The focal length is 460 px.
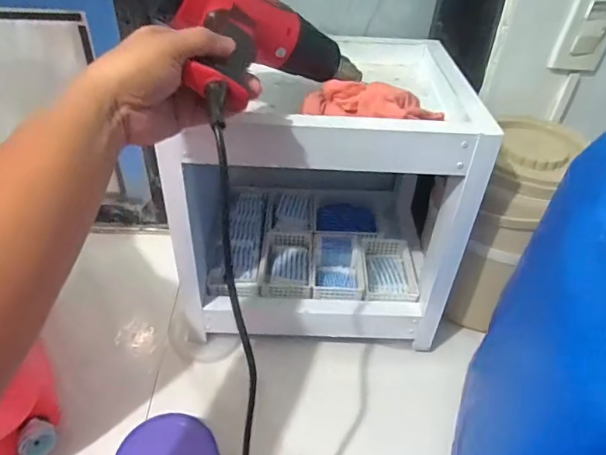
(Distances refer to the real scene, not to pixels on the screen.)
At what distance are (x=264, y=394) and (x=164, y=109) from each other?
16.15 inches

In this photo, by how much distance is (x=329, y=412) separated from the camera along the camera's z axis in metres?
0.615

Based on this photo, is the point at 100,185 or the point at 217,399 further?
the point at 217,399

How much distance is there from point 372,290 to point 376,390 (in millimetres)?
141

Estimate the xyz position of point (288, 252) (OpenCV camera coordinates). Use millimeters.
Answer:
(-23, 40, 730)

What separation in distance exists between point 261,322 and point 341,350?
0.134 m

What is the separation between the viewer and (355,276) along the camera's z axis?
71.1 centimetres

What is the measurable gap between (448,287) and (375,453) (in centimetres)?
22.7

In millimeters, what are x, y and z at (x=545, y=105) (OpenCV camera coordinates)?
(376, -188, 711)

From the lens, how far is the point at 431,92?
604 mm

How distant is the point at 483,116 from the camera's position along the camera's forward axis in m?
0.487

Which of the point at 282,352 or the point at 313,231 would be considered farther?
the point at 313,231

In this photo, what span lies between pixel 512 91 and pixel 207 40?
520 millimetres

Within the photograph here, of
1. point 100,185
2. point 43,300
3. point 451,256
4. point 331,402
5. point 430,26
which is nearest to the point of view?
point 43,300

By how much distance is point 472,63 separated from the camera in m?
0.689

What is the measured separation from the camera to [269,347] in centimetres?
68.4

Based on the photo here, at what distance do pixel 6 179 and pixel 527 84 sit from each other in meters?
0.690

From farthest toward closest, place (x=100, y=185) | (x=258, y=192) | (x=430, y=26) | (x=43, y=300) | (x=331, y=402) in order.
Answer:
1. (x=258, y=192)
2. (x=430, y=26)
3. (x=331, y=402)
4. (x=100, y=185)
5. (x=43, y=300)

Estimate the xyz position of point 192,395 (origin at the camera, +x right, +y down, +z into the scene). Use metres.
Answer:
(-0.149, 0.225, 0.615)

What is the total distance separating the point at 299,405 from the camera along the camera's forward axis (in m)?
0.619

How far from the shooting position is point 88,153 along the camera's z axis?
31.9cm

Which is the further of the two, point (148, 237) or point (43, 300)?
point (148, 237)

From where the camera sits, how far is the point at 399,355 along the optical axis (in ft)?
2.255
